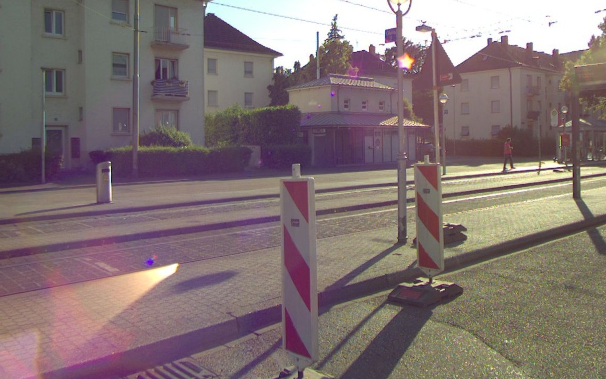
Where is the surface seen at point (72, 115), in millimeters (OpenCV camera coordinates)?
(-11898, -3623, 25920)

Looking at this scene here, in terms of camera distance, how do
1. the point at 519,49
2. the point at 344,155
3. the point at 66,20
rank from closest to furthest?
1. the point at 66,20
2. the point at 344,155
3. the point at 519,49

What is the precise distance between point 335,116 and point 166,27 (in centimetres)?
1191

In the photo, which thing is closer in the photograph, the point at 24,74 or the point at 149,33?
the point at 24,74

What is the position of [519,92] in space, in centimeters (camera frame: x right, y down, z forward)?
(2515, -1093, 6097)

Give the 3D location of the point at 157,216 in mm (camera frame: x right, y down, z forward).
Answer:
(-3250, 576, 11529)

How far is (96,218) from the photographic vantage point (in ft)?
36.4

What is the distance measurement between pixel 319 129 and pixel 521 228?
25757 mm

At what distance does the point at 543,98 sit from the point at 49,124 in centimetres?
5824

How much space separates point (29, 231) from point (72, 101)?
18.3 m

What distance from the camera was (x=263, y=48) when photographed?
4996cm

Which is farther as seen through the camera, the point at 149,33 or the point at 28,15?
the point at 149,33

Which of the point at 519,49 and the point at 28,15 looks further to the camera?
the point at 519,49

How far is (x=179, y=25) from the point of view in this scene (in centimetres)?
2908

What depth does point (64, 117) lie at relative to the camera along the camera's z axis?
25.7 m

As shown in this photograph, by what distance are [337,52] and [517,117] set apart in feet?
73.3

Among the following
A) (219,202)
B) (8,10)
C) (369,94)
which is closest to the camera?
(219,202)

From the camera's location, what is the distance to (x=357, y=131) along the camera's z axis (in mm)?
35192

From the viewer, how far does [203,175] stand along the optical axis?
24595 mm

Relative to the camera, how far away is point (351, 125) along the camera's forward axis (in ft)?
117

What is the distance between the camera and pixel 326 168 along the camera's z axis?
30.6 m

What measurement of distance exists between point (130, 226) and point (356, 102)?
29301mm

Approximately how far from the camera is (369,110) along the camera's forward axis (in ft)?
124
